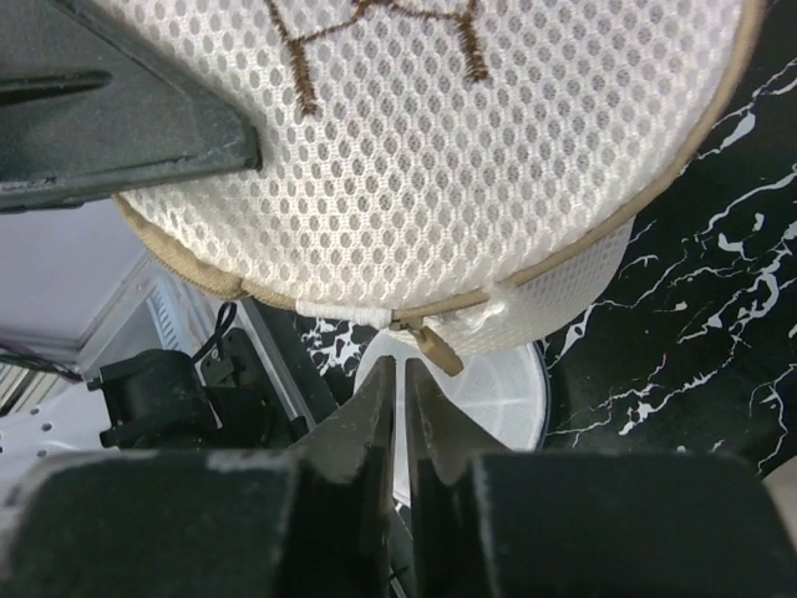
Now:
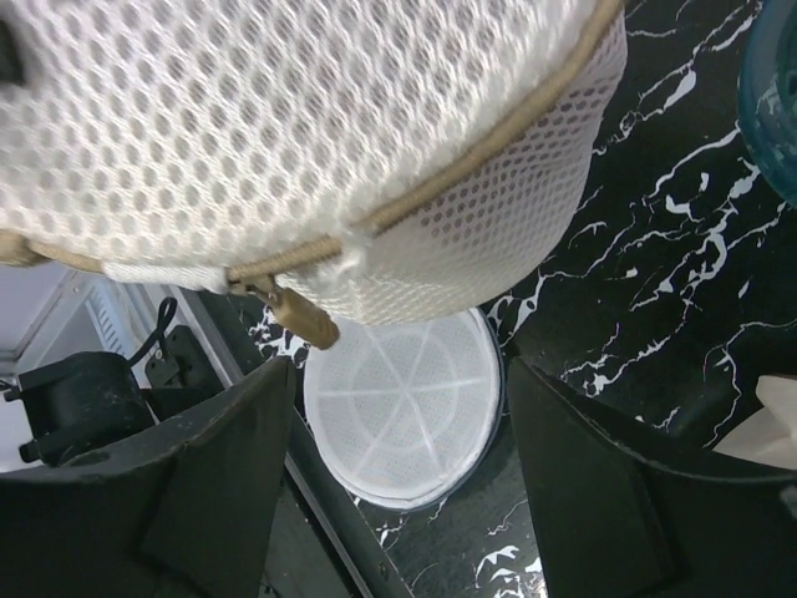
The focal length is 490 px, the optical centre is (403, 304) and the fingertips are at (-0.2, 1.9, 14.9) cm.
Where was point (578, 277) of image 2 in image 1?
[627, 307]
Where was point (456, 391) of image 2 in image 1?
[501, 409]
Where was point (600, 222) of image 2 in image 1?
[652, 255]
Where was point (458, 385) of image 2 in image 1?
[504, 403]
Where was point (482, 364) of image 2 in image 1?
[529, 385]
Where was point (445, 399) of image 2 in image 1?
[490, 415]
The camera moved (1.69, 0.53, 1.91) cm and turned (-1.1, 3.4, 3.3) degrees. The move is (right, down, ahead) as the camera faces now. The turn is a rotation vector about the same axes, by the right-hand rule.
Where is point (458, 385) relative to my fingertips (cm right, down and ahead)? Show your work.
In image 1: (504, 403)
Lens distortion: small
With the camera's turn undone = (504, 403) rotated by (1.1, -3.4, -3.3) degrees = (479, 387)
Shift in x = 479 − 458 = 21 px
Pixels from centre = 479 − 403 = 76 px
Depth = (focal length × move right − pixels from centre × move ahead) ÷ shift = (490 × 1.69 − 76 × 1.91) ÷ 21 = (828.1 − 145.16) ÷ 21 = 682.94 ÷ 21 = 32.5 cm
Right of the camera = (x − centre x) × depth ÷ focal length = (458 − 403) × 32.5 ÷ 490 = 3.6 cm
Down from the camera = (y − centre y) × depth ÷ focal length = (385 − 304) × 32.5 ÷ 490 = 5.4 cm
From the fingertips = (right, down, depth) − fingertips = (3.6, 5.4, 32.5) − (-0.2, 1.9, 14.9) = (3.8, 3.5, 17.6) cm
Would closing now pinch that exact spot? no
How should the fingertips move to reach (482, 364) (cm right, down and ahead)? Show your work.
In image 1: (529, 385)
Lens distortion: small
With the camera's turn undone = (529, 385) rotated by (1.1, -3.4, -3.3) degrees = (502, 368)
Shift in x = 502 − 482 = 20 px
Pixels from centre = 502 − 403 = 99 px
Depth = (focal length × move right − pixels from centre × move ahead) ÷ shift = (490 × 1.69 − 99 × 1.91) ÷ 20 = (828.1 − 189.09) ÷ 20 = 639.01 ÷ 20 = 32.0 cm
Right of the camera = (x − centre x) × depth ÷ focal length = (482 − 403) × 32.0 ÷ 490 = 5.2 cm
Down from the camera = (y − centre y) × depth ÷ focal length = (364 − 304) × 32.0 ÷ 490 = 3.9 cm
From the fingertips = (right, down, depth) − fingertips = (5.2, 3.9, 32.0) − (-0.2, 1.9, 14.9) = (5.4, 2.0, 17.1) cm
Would closing now pinch that exact spot? no
